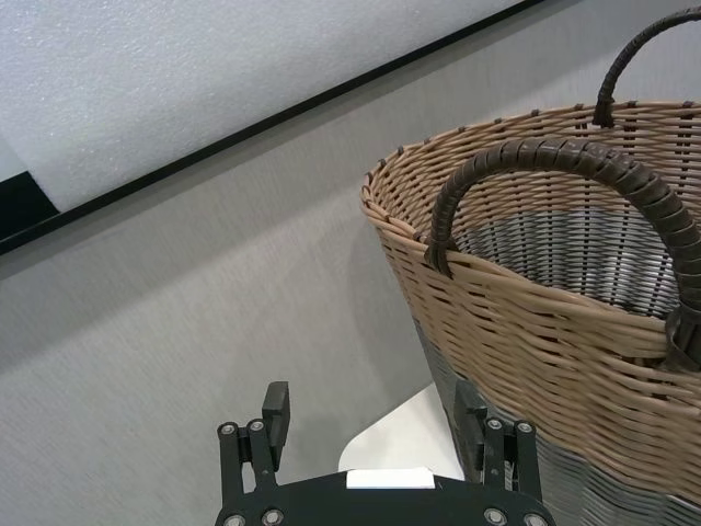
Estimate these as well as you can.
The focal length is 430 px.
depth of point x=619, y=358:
20 cm
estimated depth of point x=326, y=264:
60 cm
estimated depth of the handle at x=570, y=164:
16 cm
